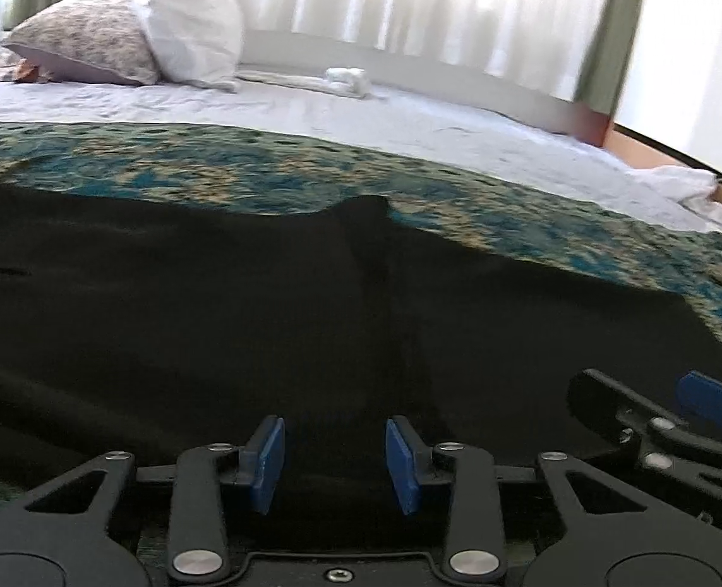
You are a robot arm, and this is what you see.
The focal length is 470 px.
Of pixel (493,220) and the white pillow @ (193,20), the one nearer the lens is pixel (493,220).
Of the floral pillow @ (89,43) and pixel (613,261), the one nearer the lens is pixel (613,261).
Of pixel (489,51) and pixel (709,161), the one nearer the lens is pixel (709,161).
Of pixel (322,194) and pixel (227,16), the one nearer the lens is pixel (322,194).
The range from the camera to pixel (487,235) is 42.6 centimetres.
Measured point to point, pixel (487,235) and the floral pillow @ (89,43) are 95.4 centimetres apart.
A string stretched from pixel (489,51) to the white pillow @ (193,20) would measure 111.5 centimetres.
